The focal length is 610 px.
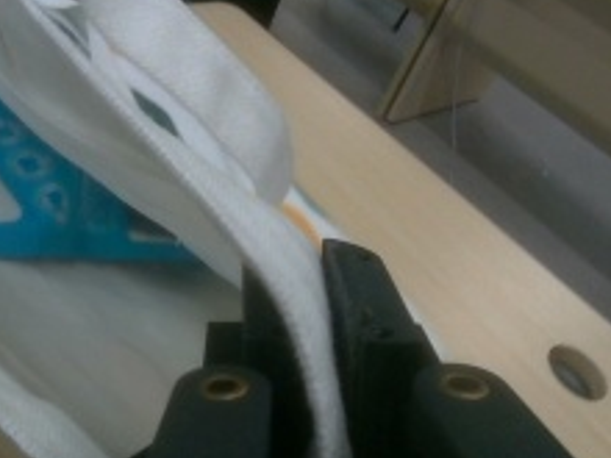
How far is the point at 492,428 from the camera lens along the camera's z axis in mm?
64

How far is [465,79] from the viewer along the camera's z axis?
2078mm

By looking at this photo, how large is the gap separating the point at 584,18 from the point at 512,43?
7.29 inches

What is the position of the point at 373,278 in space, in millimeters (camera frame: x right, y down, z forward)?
(10, 8, 94)

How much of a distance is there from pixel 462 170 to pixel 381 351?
1.906m

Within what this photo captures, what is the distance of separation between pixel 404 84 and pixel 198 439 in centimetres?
190.6

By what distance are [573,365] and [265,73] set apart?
0.392 m

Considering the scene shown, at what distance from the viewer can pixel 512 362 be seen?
1.516 feet

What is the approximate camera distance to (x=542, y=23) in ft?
5.169

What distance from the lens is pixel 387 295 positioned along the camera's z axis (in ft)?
0.290

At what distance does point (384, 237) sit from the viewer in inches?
20.12

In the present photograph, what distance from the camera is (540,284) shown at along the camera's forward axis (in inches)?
21.37

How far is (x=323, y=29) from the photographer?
2291mm

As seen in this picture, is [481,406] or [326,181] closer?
[481,406]

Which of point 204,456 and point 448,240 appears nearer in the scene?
point 204,456

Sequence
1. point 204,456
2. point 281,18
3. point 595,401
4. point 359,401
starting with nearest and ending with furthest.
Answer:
point 204,456
point 359,401
point 595,401
point 281,18

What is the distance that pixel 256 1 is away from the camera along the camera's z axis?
58.67 inches

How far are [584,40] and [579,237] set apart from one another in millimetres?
613

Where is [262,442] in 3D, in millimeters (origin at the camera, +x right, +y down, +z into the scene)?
(-4, 22, 60)

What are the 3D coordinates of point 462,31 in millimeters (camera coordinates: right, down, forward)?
(429, -545, 1732)

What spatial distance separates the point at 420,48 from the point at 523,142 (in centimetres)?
61.0

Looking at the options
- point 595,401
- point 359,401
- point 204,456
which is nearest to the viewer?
point 204,456

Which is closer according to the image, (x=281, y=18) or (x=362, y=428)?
(x=362, y=428)
